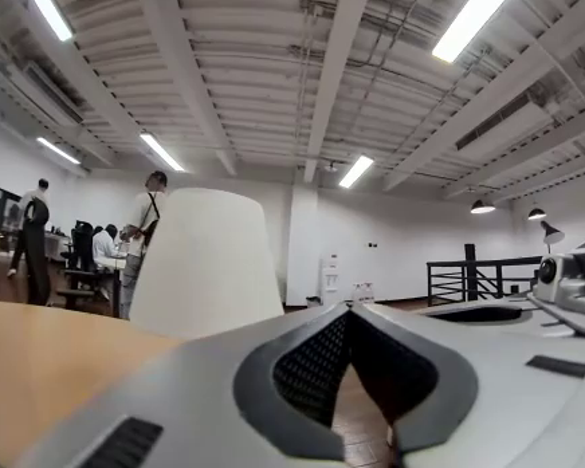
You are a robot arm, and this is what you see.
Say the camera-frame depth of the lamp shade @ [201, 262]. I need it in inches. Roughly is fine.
Depth: 8 in.
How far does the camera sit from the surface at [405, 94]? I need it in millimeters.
Depth: 1718 mm.
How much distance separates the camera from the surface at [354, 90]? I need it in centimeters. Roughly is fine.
I'd say 186 cm.
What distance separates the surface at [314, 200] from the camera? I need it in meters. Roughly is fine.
Approximately 3.93 m.
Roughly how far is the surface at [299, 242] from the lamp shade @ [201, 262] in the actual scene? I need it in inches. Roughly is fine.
It's about 144 in.
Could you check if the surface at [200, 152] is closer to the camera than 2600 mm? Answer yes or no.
no
